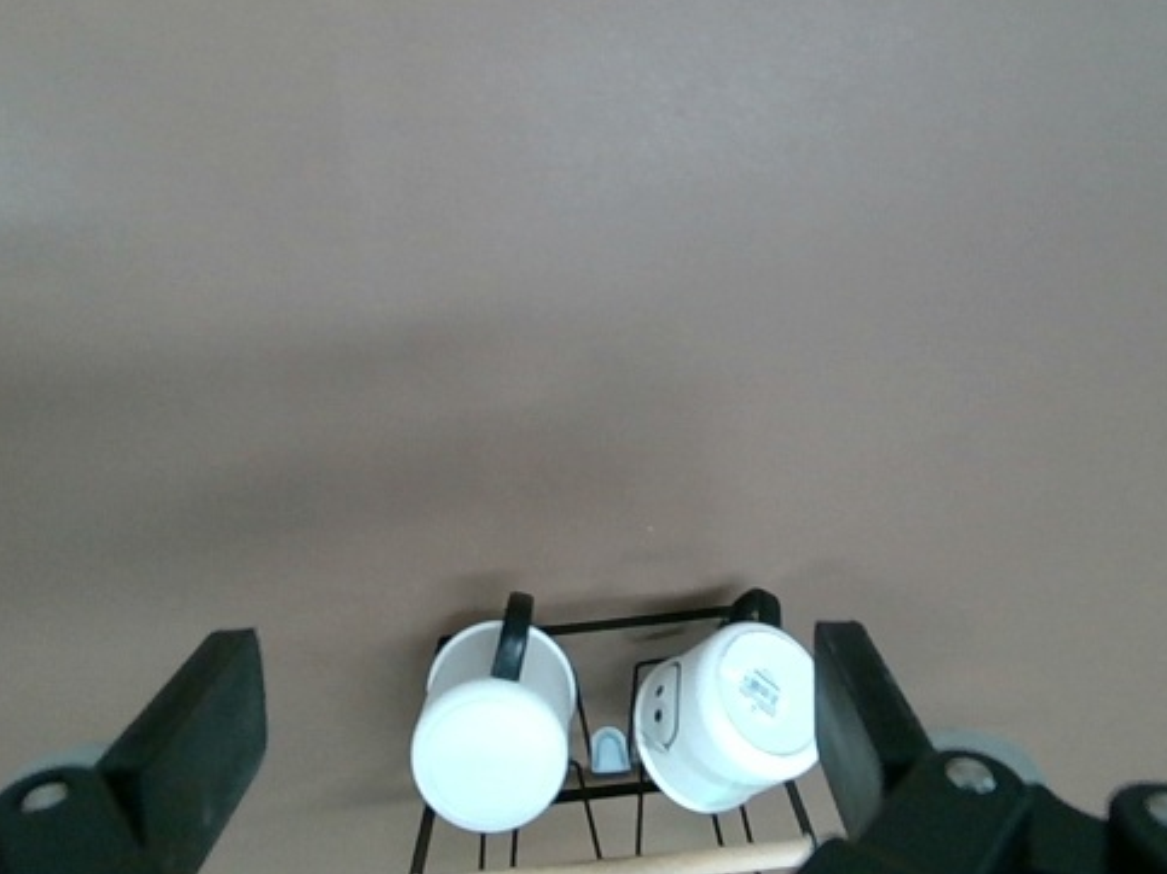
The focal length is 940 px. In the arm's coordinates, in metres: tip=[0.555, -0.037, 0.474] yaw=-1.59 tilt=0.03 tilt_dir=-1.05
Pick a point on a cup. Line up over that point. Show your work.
Cup: pixel (491, 732)
Where the gripper would land: (564, 318)
Gap right in the picture ≈ -0.043 m
Gap up in the picture ≈ -0.219 m
Picture right, in the arm's axes = (cos(yaw), sin(yaw)) = (cos(-1.59), sin(-1.59)) = (-0.019, -1.000)
Picture up, in the arm's axes = (-sin(yaw), cos(yaw)) = (1.000, -0.019)
Move = gap right * picture right + gap up * picture up = -0.043 * (-0.019, -1.000) + (-0.219) * (1.000, -0.019) = (-0.218, 0.047) m
Goal = tip + move = (0.555, -0.037) + (-0.218, 0.047) = (0.337, 0.010) m
Length of the move = sqrt((-0.218)^2 + 0.047^2) = 0.223 m
Lined up before the move (within 0.02 m)? 0.223 >= 0.02, so no
